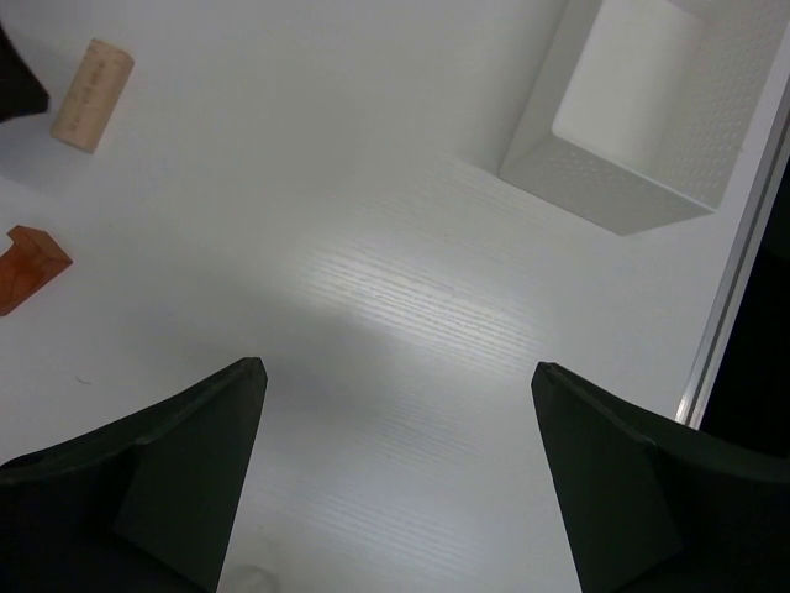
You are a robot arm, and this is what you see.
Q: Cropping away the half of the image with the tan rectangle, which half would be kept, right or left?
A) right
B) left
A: A
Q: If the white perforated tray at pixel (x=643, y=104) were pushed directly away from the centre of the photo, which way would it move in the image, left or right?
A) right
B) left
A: A
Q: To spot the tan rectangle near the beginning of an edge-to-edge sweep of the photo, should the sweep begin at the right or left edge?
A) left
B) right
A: A
